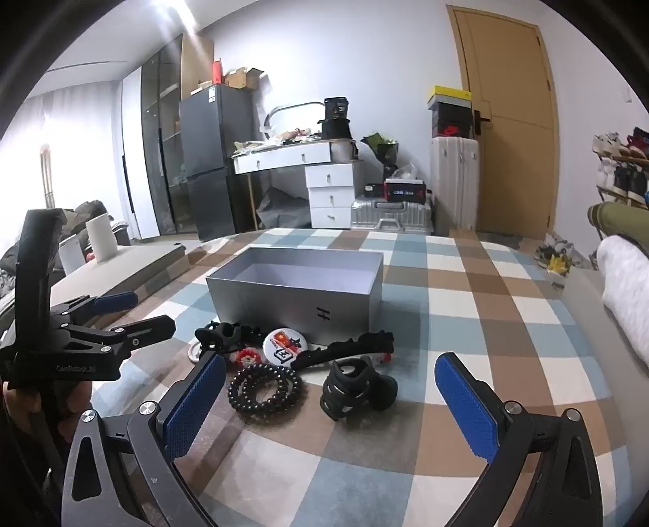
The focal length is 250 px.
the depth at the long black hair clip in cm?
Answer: ~20.8 centimeters
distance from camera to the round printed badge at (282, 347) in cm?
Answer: ~22.6 centimeters
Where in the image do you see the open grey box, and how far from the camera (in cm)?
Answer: (296, 300), 22.6 centimeters
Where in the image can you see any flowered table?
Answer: not in frame
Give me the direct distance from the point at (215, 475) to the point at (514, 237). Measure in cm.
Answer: ~229.4 centimeters
